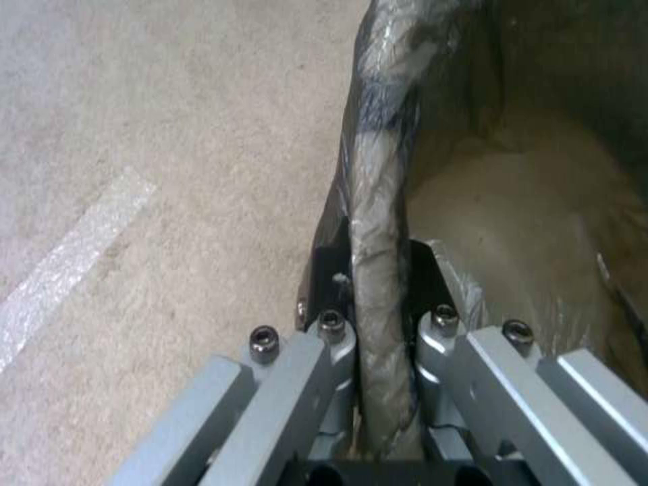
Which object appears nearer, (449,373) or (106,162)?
(449,373)

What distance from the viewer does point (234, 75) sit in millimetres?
434

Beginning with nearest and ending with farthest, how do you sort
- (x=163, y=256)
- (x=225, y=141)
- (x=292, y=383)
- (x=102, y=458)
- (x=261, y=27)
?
(x=292, y=383) → (x=102, y=458) → (x=163, y=256) → (x=225, y=141) → (x=261, y=27)

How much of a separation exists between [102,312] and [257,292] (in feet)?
0.508

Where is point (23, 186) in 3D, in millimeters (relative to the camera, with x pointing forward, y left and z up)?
(377, 345, 52)

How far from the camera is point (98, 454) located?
0.951ft

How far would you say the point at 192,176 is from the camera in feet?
1.247

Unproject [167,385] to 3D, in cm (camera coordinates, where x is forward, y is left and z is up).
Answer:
(30.9, 14.6, -9.7)

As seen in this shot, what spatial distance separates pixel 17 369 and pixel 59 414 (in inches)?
2.28

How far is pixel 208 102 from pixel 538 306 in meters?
0.389

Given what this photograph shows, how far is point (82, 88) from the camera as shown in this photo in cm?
42.6

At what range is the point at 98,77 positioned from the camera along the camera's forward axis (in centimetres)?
43.2

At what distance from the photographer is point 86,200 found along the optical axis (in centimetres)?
37.1

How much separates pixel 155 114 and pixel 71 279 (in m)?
0.175

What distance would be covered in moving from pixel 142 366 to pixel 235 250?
12.0 cm

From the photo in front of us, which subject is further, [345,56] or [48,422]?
[345,56]

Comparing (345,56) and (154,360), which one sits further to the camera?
(345,56)

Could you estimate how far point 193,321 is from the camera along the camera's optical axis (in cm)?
32.7

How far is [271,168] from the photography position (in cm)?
38.3

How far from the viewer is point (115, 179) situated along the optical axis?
1.246ft

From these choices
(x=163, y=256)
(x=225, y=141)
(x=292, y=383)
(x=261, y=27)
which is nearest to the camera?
(x=292, y=383)

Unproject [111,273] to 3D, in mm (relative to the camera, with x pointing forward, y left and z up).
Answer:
(341, 219, -21)

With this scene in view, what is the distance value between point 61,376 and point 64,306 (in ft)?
0.173
